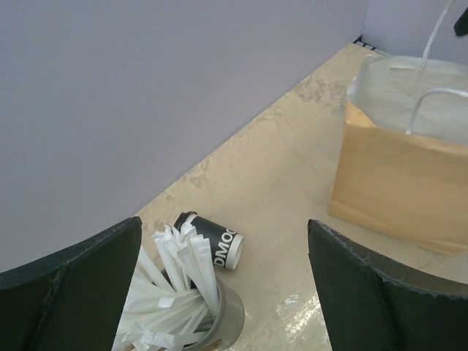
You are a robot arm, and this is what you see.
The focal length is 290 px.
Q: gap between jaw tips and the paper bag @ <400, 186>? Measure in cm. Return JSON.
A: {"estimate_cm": 31.7}
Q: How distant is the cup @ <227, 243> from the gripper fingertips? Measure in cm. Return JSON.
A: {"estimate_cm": 34.8}
